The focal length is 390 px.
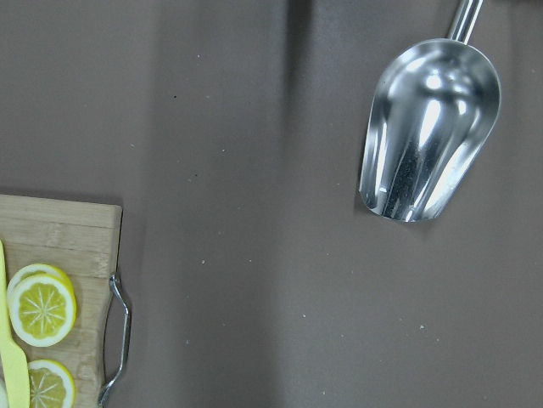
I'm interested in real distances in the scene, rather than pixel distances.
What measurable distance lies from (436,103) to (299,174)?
4.86 inches

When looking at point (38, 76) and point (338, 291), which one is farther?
point (38, 76)

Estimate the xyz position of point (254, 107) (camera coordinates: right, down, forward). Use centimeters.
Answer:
(-1.6, -8.6, 35.3)

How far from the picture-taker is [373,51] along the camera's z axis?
348 millimetres

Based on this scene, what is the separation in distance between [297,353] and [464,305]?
0.150 metres

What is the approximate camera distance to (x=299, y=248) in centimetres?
34.7

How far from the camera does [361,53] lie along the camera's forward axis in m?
0.348

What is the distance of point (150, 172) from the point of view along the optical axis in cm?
35.7

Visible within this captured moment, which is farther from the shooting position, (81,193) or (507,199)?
(81,193)

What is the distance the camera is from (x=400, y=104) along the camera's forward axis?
310 mm

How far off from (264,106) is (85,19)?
188 millimetres

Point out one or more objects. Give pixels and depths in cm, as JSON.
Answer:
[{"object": "metal scoop", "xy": [423, 144], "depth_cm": 31.0}]

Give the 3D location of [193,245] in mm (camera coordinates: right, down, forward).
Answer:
(-72, 38, 353)

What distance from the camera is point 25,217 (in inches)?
13.73

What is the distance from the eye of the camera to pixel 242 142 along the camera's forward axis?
35.3 centimetres

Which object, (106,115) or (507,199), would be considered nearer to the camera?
(507,199)

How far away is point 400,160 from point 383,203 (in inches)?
1.48

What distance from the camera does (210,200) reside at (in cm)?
35.3
